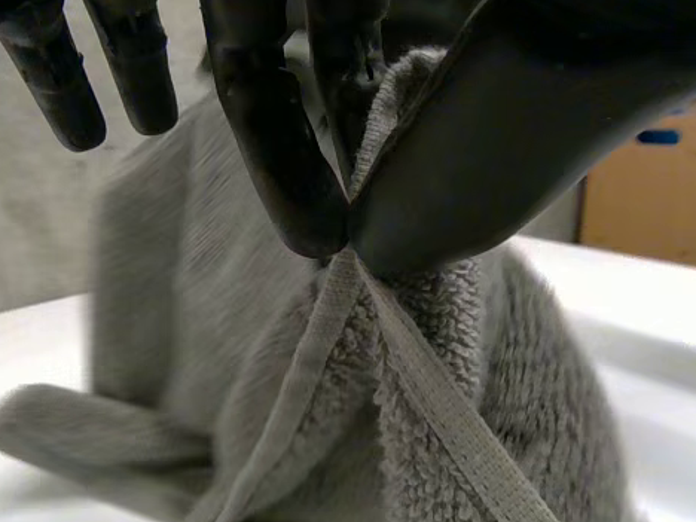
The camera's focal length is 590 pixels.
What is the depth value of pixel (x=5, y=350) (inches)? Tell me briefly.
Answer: The z-distance from the camera to pixel (x=5, y=350) is 21.2 inches.
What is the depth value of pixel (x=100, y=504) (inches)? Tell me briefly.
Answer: The z-distance from the camera to pixel (x=100, y=504) is 12.3 inches.
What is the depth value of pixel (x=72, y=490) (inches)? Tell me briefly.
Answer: The z-distance from the camera to pixel (x=72, y=490) is 12.9 inches.
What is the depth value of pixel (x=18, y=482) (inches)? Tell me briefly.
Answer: The z-distance from the camera to pixel (x=18, y=482) is 13.3 inches.
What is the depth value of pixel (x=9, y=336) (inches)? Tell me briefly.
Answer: The z-distance from the camera to pixel (x=9, y=336) is 22.3 inches.
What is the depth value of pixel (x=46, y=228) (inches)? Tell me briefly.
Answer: The z-distance from the camera to pixel (x=46, y=228) is 26.2 inches.
